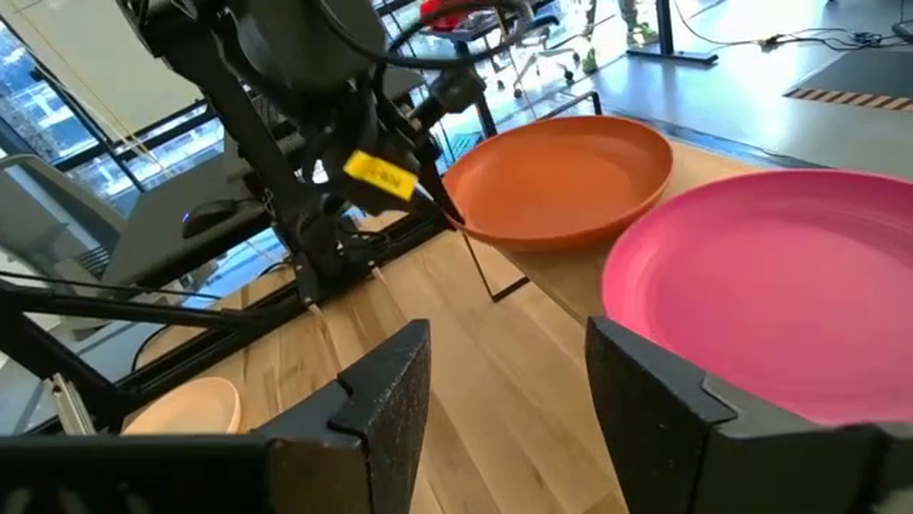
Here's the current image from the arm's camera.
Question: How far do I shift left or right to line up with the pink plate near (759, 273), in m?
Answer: I'd say 0.168 metres right.

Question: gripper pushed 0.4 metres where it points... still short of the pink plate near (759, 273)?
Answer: No.

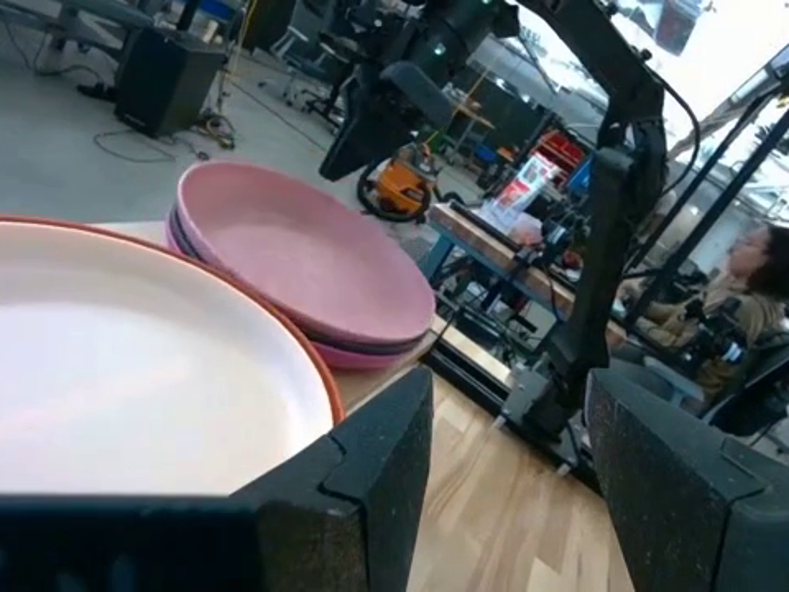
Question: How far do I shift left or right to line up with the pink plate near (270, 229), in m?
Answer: I'd say 0.171 metres left.

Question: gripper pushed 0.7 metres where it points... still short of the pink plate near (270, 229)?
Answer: No.

